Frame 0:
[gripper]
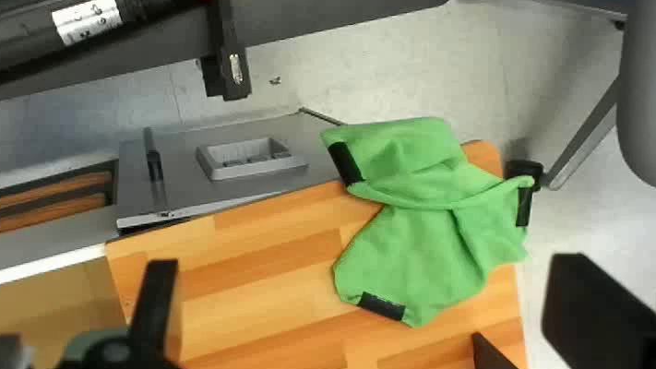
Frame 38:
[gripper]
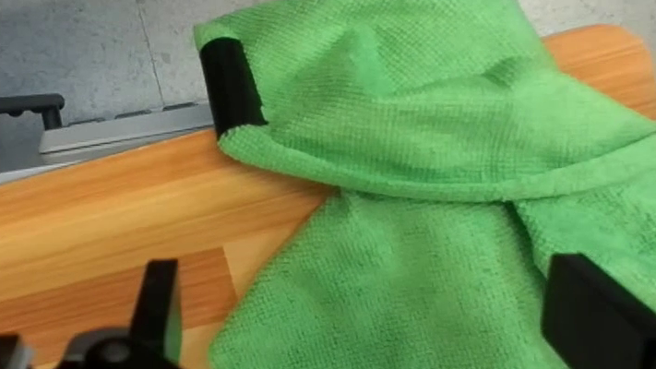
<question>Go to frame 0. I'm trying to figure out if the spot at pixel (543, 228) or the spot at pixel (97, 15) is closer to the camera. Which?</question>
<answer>spot at pixel (97, 15)</answer>
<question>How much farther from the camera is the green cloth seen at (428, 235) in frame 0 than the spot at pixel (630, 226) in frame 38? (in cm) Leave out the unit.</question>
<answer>40.7</answer>
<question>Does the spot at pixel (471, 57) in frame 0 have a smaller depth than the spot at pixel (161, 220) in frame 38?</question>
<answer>no</answer>
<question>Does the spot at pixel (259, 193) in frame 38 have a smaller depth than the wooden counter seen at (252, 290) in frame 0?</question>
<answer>yes</answer>
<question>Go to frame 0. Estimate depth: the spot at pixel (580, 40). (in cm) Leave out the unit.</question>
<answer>137.5</answer>
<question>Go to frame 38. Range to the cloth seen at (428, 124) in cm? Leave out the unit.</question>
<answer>24.6</answer>
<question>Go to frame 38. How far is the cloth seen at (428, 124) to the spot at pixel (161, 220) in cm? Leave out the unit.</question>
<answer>11.3</answer>
